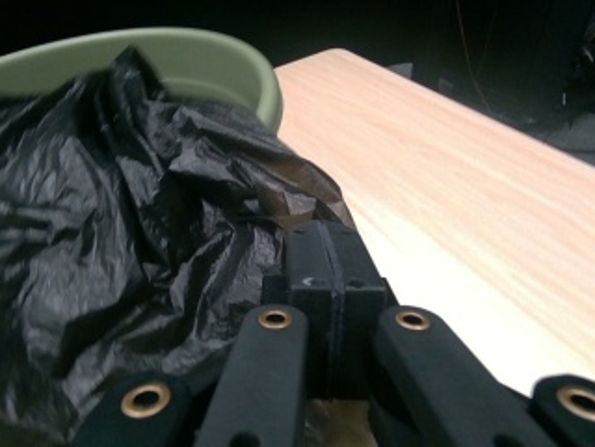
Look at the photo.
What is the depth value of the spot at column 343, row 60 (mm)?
About 626 mm.
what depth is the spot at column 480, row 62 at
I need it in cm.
About 147.6 cm.
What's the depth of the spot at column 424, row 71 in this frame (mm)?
About 1557 mm.
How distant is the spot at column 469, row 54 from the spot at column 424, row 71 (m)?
About 0.158 m.
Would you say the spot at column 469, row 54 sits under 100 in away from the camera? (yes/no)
Yes.
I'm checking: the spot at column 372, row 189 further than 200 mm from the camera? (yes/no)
Yes.
